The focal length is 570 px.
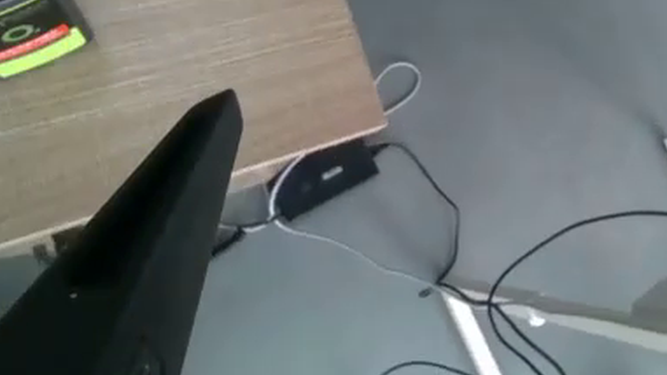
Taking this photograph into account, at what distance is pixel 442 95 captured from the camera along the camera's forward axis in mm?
1239

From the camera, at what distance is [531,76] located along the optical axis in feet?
4.23

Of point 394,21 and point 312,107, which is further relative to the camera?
point 394,21

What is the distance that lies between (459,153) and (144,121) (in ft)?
3.08

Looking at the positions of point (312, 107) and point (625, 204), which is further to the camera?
point (625, 204)

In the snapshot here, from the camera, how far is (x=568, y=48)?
1.31 metres

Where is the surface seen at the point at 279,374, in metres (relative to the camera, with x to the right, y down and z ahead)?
(-0.098, 0.357, 1.159)

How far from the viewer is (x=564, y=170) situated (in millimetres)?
1312

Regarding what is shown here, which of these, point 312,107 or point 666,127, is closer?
point 312,107

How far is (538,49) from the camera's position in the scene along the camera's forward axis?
129.4 cm

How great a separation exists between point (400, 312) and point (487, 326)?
0.21 meters

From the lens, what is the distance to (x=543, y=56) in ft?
4.25

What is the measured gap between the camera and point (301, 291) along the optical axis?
117.1cm

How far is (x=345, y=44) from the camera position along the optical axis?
42.6 centimetres

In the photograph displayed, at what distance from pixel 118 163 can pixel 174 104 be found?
5.3cm

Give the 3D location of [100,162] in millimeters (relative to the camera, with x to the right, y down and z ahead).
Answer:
(-150, -18, 396)

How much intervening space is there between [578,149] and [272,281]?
779mm

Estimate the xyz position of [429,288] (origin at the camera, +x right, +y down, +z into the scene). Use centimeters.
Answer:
(20.9, 21.4, 122.5)

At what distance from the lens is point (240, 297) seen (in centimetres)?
114.8

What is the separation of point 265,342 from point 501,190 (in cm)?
59.8

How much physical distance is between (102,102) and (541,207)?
110.9 cm
